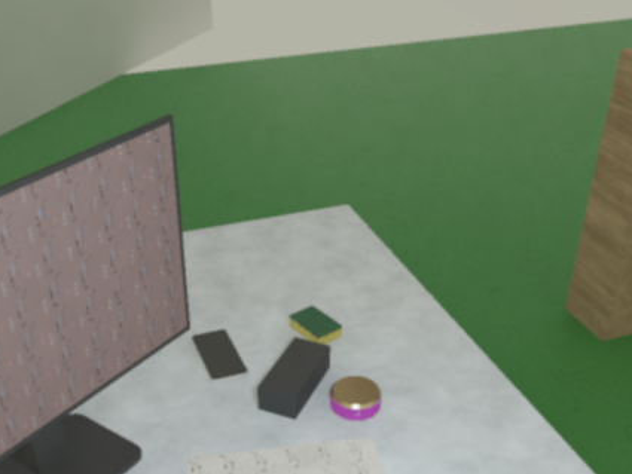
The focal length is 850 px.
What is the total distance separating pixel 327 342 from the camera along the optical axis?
5.117ft

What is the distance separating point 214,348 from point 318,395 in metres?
0.225

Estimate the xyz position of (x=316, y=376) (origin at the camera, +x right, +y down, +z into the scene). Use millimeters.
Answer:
(0, 238, 1431)

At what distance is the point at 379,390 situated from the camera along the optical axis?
1.394 meters

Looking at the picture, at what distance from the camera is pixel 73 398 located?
123.7 cm

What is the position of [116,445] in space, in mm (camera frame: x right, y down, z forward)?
(-312, 326, 1302)

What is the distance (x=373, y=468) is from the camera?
4.197 ft

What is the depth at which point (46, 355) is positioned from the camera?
3.831 feet

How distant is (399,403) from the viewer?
1417 millimetres

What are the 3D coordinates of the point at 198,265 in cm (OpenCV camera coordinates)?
(-25.0, 6.1, 180.4)

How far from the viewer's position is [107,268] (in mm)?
1223

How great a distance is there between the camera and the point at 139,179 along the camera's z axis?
122.7cm

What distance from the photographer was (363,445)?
1.325 m
